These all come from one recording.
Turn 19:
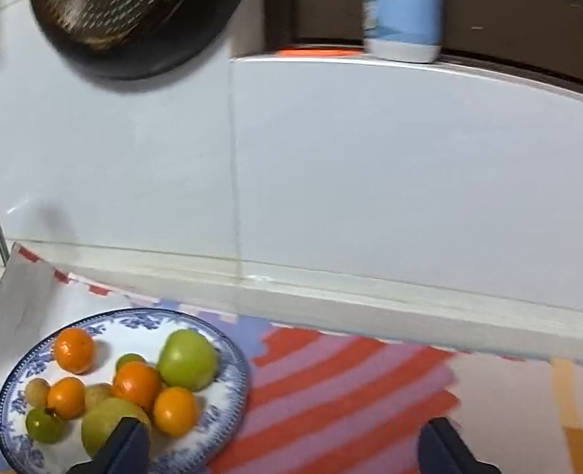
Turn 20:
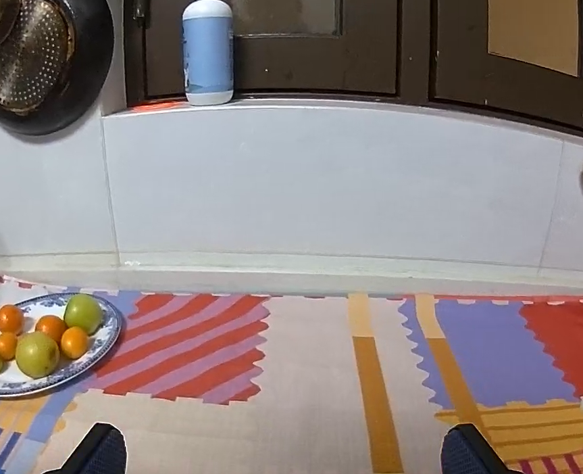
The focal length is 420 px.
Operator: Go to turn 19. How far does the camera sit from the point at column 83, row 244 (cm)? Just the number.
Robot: 44
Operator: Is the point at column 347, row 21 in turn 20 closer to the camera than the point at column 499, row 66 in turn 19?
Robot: no
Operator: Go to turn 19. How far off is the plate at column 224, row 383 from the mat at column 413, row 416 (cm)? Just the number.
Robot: 15
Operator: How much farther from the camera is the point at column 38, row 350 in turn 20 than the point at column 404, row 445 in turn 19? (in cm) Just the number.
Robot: 9
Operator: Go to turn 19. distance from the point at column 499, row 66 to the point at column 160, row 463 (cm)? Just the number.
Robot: 42
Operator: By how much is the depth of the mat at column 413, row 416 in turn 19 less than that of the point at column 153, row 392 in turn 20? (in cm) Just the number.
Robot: 7
